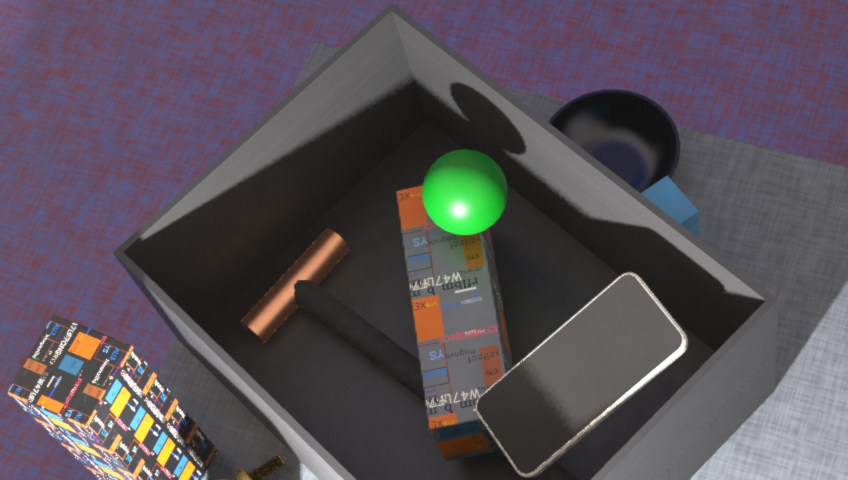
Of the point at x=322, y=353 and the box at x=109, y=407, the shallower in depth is the box at x=109, y=407.
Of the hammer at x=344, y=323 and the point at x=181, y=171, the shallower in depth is the hammer at x=344, y=323.
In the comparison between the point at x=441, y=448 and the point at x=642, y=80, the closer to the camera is the point at x=441, y=448.
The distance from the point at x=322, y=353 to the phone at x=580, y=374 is 27 cm.
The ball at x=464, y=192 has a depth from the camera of 122 cm.
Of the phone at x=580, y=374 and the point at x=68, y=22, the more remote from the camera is the point at x=68, y=22.
